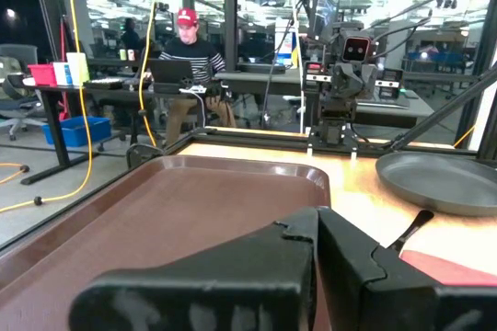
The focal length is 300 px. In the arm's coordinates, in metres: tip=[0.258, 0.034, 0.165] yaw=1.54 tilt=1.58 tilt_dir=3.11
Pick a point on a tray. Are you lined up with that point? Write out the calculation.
Tray: at (190, 201)
Going straight down, the gripper lands: below the picture
Gap right in the picture ≈ -0.149 m
Gap up in the picture ≈ 0.350 m
Picture right, in the arm's axes = (cos(yaw), sin(yaw)) = (cos(1.54), sin(1.54)) = (0.031, 1.000)
Picture up, in the arm's axes = (-sin(yaw), cos(yaw)) = (-1.000, 0.031)
Move = gap right × picture right + gap up × picture up = -0.149 × (0.031, 1.000) + 0.350 × (-1.000, 0.031) = (-0.355, -0.138) m
New position = tip + move = (0.258, 0.034) + (-0.355, -0.138) = (-0.097, -0.104) m
Distance to move = √((-0.355)² + (-0.138)²) = 0.381 m
Lined up (within 0.02 m)? 0.381 ≥ 0.02, so no
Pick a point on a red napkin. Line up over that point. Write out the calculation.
Red napkin: at (448, 272)
Going straight down, the gripper lands: below the picture
Gap right in the picture ≈ 0.193 m
Gap up in the picture ≈ 0.183 m
Picture right, in the arm's axes = (cos(yaw), sin(yaw)) = (cos(1.54), sin(1.54)) = (0.031, 1.000)
Picture up, in the arm's axes = (-sin(yaw), cos(yaw)) = (-1.000, 0.031)
Move = gap right × picture right + gap up × picture up = 0.193 × (0.031, 1.000) + 0.183 × (-1.000, 0.031) = (-0.177, 0.199) m
New position = tip + move = (0.258, 0.034) + (-0.177, 0.199) = (0.081, 0.233) m
Distance to move = √((-0.177)² + 0.199²) = 0.266 m
Lined up to begin with (within 0.02 m)? 0.266 ≥ 0.02, so no
